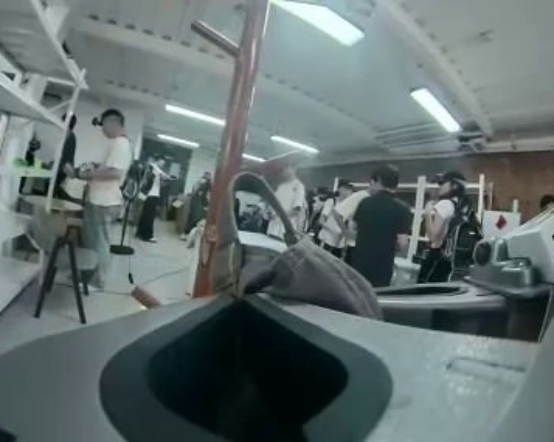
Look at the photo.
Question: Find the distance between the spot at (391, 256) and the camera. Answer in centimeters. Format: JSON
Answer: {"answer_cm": 178.5}

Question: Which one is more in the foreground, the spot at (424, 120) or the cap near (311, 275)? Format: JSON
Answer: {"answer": "cap near (311, 275)"}

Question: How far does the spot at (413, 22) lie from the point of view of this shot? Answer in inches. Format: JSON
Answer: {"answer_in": 60.2}

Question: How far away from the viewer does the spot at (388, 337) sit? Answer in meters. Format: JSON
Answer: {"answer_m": 0.076}

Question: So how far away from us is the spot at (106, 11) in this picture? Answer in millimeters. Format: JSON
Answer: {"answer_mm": 1531}

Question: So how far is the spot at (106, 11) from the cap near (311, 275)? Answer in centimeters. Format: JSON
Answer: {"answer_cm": 331.7}

